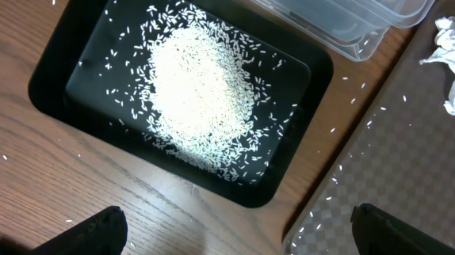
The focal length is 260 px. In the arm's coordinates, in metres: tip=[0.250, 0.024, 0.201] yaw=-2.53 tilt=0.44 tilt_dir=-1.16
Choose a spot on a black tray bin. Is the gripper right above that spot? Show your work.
Black tray bin: at (53, 76)
Spot straight below the gripper: (219, 153)
Gap right in the image ≈ -0.175 m
Gap up in the image ≈ 0.083 m
Image right, in the arm's axes = (cos(yaw), sin(yaw)) = (cos(-2.53), sin(-2.53)) = (-0.819, -0.574)
Image up, in the arm's axes = (-sin(yaw), cos(yaw)) = (0.574, -0.819)
Move = gap right × image right + gap up × image up = -0.175 × (-0.819, -0.574) + 0.083 × (0.574, -0.819) = (0.191, 0.032) m
New position = tip + move = (0.250, 0.024) + (0.191, 0.032) = (0.441, 0.056) m
Length of the move = √(0.191² + 0.032²) = 0.194 m
Lined up (within 0.02 m)? 0.194 ≥ 0.02, so no
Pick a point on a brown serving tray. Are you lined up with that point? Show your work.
Brown serving tray: at (395, 176)
Spot straight below the gripper: (219, 153)
Gap right in the image ≈ 0.219 m
Gap up in the image ≈ -0.029 m
Image right, in the arm's axes = (cos(yaw), sin(yaw)) = (cos(-2.53), sin(-2.53)) = (-0.819, -0.574)
Image up, in the arm's axes = (-sin(yaw), cos(yaw)) = (0.574, -0.819)
Move = gap right × image right + gap up × image up = 0.219 × (-0.819, -0.574) + (-0.029) × (0.574, -0.819) = (-0.196, -0.102) m
New position = tip + move = (0.250, 0.024) + (-0.196, -0.102) = (0.054, -0.078) m
Length of the move = √((-0.196)² + (-0.102)²) = 0.221 m
Lined up (within 0.02 m)? 0.221 ≥ 0.02, so no
